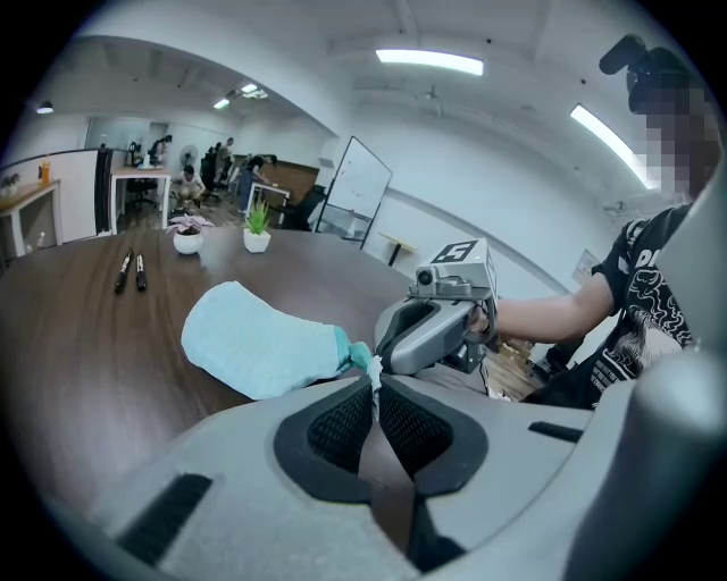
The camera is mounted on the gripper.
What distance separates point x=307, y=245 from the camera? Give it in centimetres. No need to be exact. 57 cm.
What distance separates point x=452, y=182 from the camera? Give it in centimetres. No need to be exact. 234 cm.
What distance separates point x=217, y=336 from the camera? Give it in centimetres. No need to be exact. 14 cm.
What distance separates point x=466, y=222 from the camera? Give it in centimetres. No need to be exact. 245 cm.
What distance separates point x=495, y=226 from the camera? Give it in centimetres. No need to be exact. 224 cm.
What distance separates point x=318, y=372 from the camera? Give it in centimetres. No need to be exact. 18 cm.
